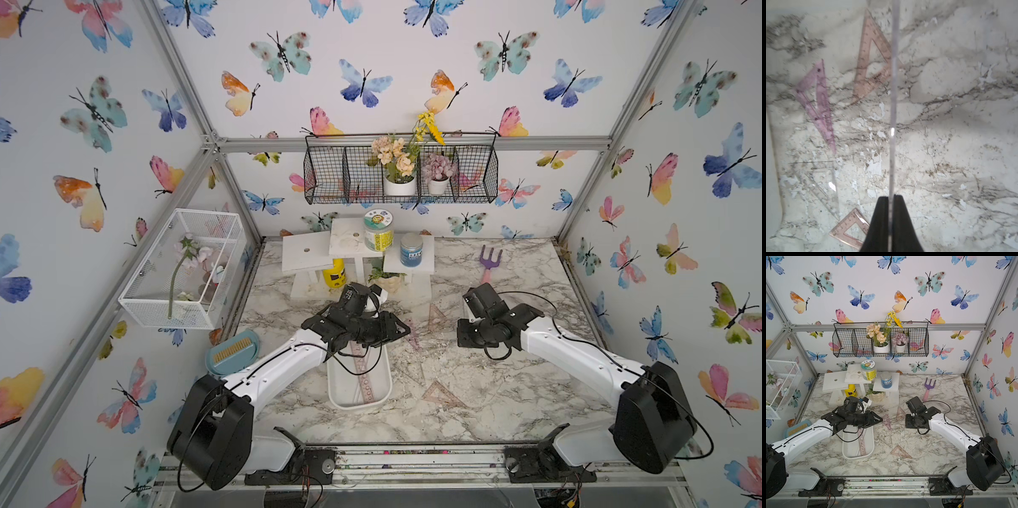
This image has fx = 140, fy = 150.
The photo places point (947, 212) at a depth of 0.186 m.
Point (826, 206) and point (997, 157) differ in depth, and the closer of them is point (997, 157).
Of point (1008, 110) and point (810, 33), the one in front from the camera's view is point (1008, 110).
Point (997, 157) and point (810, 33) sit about 0.296 m from each other.
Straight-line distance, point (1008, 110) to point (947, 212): 0.137 m.
